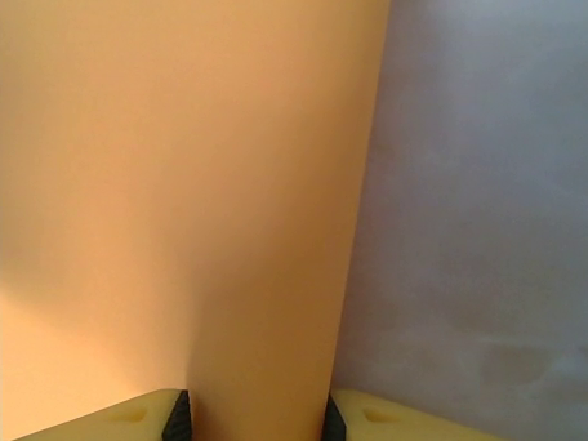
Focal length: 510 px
### How far into the scene is the spot at pixel (580, 111), counting from the camera?
about 7.4 cm

### How far back from the lens is the spot at pixel (509, 102)?
about 7.7 cm

### Check which of the spot at pixel (76, 253) and the spot at pixel (410, 292) is farther from the camera.
the spot at pixel (76, 253)

